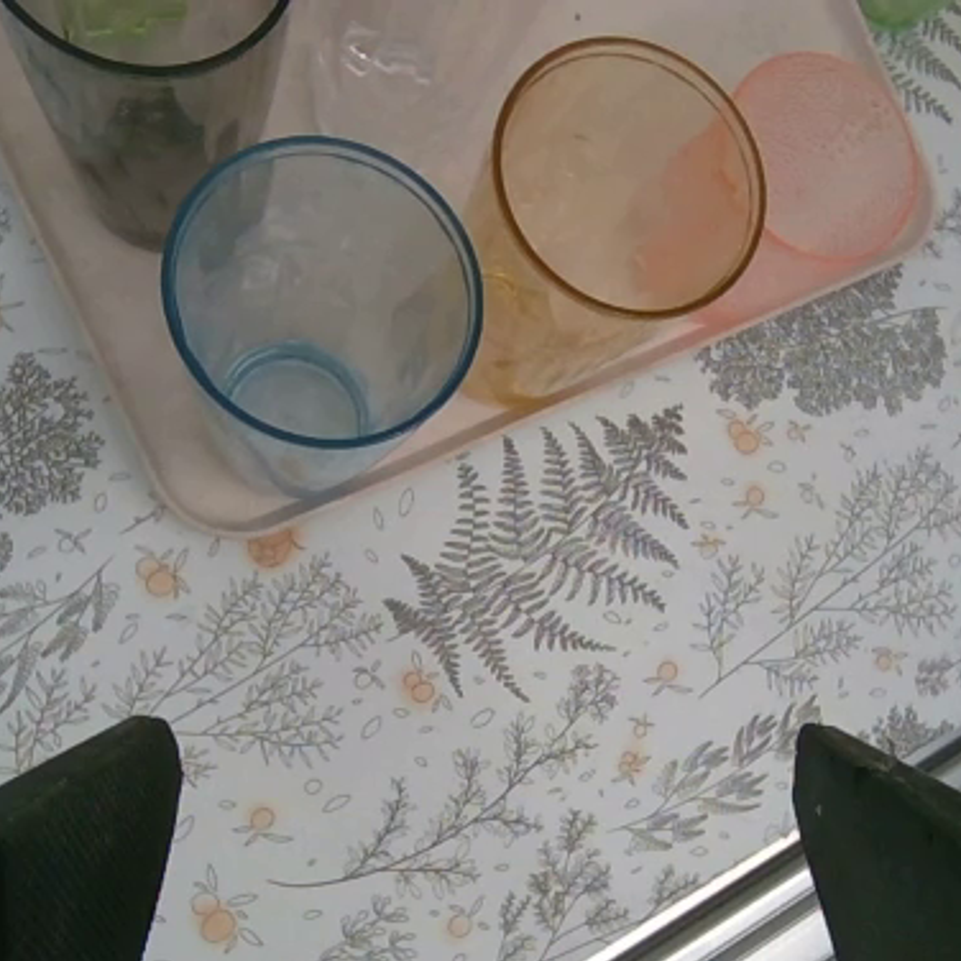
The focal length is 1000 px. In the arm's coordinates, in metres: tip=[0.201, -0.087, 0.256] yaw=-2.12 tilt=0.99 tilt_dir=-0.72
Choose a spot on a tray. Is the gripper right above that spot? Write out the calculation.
Tray: pixel (49, 185)
Where the gripper would land: (336, 724)
Offset right in the image ≈ -0.112 m
Offset up in the image ≈ 0.204 m
Image right, in the arm's axes = (cos(yaw), sin(yaw)) = (cos(-2.12), sin(-2.12)) = (-0.522, -0.853)
Image up, in the arm's axes = (-sin(yaw), cos(yaw)) = (0.853, -0.522)
Move = offset right × image right + offset up × image up = -0.112 × (-0.522, -0.853) + 0.204 × (0.853, -0.522) = (0.232, -0.011) m
Target = tip + move = (0.201, -0.087) + (0.232, -0.011) = (0.433, -0.098) m
Distance to move = √(0.232² + (-0.011)²) = 0.232 m
Lined up (within 0.02 m)? 0.232 ≥ 0.02, so no
